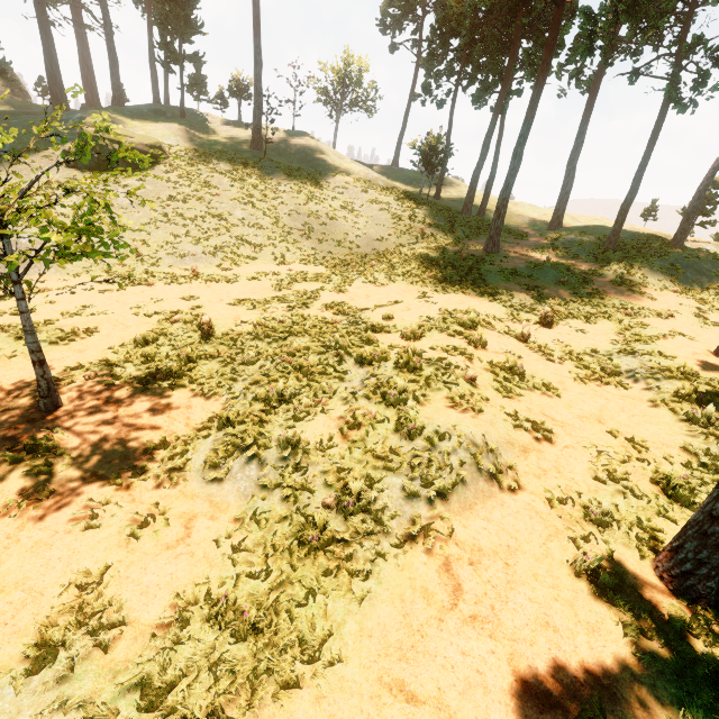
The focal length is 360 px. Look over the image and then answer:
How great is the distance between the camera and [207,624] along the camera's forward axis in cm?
459

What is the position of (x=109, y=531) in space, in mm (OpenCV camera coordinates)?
(-4175, 2880, 6004)

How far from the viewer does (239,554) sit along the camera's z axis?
18.4 feet

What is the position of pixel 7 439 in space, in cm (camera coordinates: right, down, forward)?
(-785, 179, 802)

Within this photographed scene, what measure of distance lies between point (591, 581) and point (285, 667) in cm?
427

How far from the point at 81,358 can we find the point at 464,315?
13.2m

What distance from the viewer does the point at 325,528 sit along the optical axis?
19.4 ft

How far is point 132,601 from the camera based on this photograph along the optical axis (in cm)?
490

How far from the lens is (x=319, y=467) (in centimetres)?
692

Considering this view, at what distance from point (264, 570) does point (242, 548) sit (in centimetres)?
58

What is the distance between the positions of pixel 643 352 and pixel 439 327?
667 cm

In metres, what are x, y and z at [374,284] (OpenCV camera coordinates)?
(0.79, -3.88, 18.66)

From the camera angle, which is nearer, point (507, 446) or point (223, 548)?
point (223, 548)

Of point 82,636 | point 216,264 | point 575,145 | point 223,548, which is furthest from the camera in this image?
point 575,145

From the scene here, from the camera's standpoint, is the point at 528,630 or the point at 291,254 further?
the point at 291,254

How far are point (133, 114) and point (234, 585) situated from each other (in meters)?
46.2

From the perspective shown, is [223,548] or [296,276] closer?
[223,548]

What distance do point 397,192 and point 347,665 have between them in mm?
36063

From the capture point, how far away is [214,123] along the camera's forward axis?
4175 cm

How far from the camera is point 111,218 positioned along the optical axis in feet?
20.1

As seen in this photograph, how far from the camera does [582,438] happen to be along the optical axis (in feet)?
27.0

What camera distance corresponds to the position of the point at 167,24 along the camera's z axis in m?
36.2

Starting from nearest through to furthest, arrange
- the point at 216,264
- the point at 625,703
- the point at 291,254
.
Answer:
the point at 625,703 → the point at 216,264 → the point at 291,254
